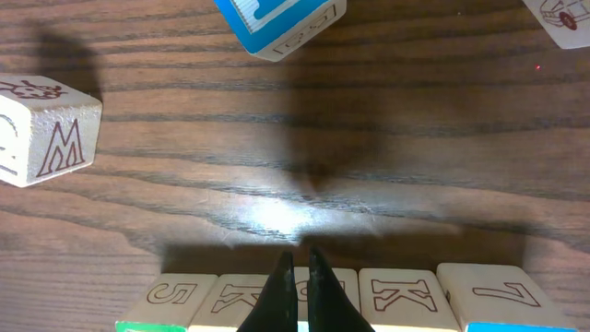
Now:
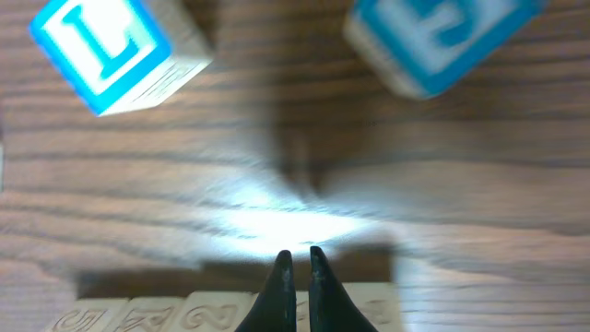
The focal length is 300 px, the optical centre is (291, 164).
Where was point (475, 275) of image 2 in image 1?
out of view
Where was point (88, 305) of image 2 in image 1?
[177, 279]
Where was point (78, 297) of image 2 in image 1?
[163, 269]
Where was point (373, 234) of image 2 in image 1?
[504, 211]
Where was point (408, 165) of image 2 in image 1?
[557, 134]
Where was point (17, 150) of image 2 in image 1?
[116, 111]
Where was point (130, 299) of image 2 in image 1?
[219, 274]
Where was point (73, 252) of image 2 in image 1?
[162, 222]
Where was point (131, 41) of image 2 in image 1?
out of view
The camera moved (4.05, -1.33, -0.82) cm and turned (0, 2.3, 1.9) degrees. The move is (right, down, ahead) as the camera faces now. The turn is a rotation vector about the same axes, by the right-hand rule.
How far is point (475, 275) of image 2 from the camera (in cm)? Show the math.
In image 1: out of view, so can't triangulate
Estimated depth ≈ 11.8 cm
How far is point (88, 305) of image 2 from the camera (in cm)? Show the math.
In image 1: (177, 279)
Lens distortion: small
Corrected for the turn = (177, 279) rotated by (0, -2.3, -1.9) degrees = (167, 285)
Disparity in x = 167 − 88 = 79 px
Pixels from centre = 167 − 291 = -124 px
Depth = (focal length × move right − pixels from centre × move ahead) / disparity = (300 × 4.05 − (-124) × (-0.82)) / 79 = (1215 − 101.68) / 79 = 1113.32 / 79 = 14.1 cm
